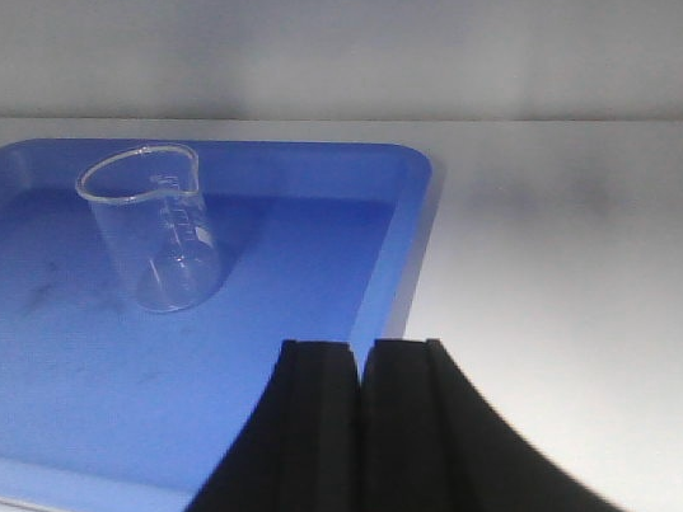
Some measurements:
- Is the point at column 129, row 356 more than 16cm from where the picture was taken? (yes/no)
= yes
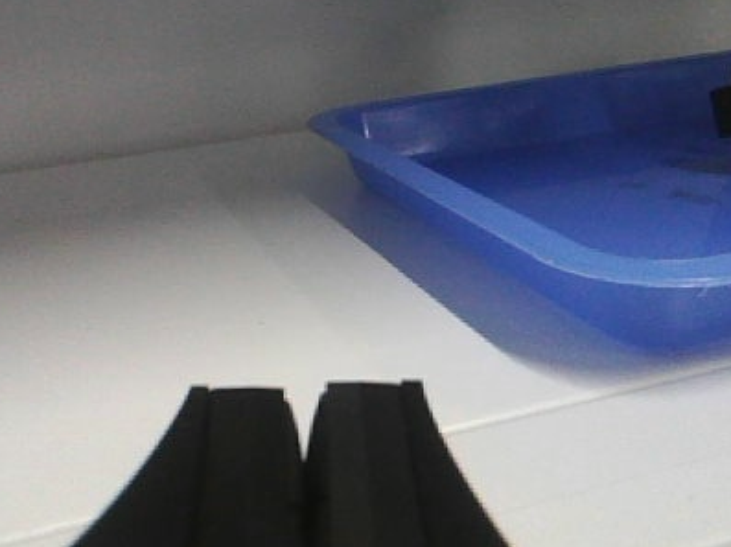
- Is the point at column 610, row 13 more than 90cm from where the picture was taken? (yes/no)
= no
